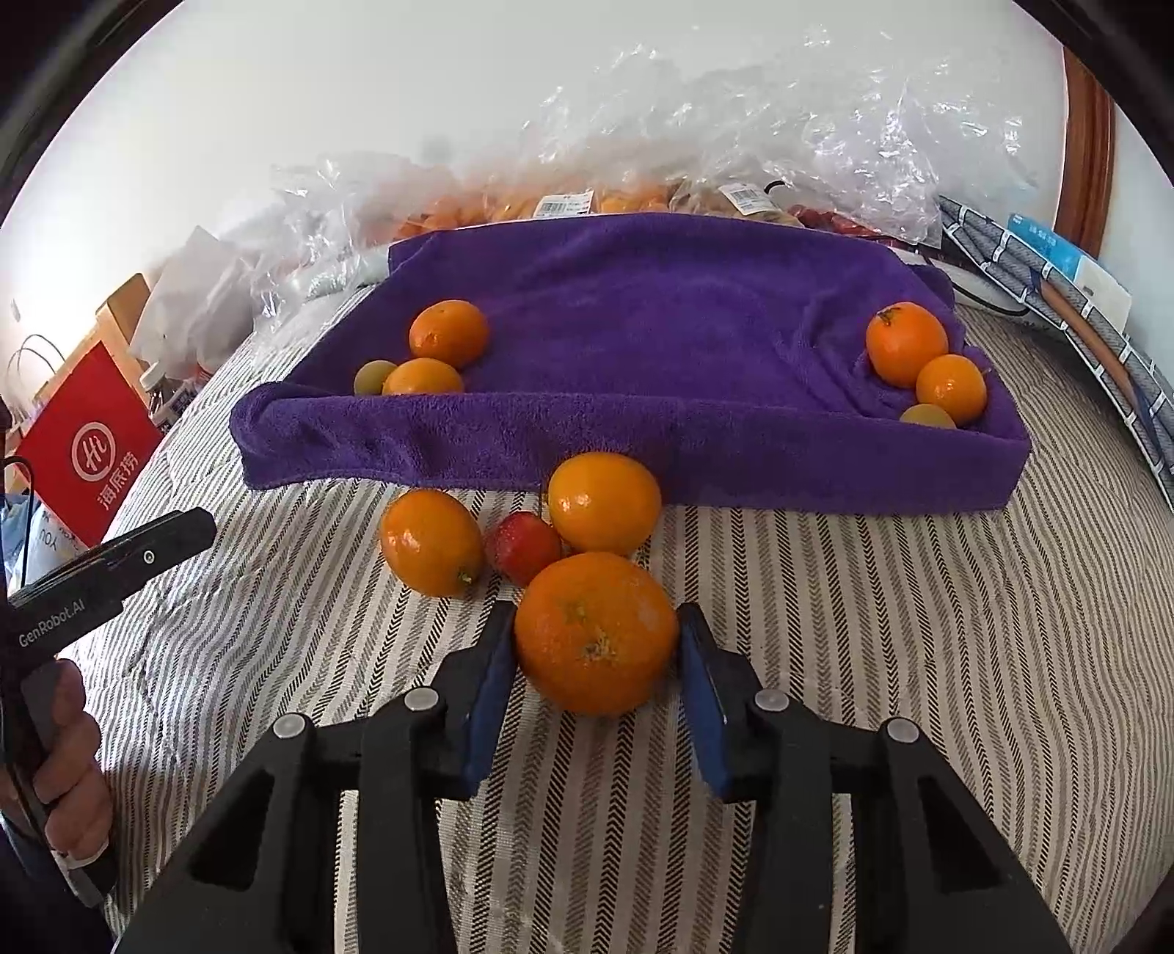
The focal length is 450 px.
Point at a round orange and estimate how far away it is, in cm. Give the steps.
Pixel: (430, 541)
Endpoints: (431, 489), (431, 596)
Apparent size = 596 - 489 = 107 px
Actual size: about 3.3 cm
Depth = focal length * actual size / apparent size = 450 * 3.3 / 107 = 13.9 cm
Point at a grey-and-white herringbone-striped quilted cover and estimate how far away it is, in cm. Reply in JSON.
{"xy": [572, 836], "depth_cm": 9.0}
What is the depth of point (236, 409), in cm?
17.0
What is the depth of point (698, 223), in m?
0.253
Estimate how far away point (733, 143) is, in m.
0.286
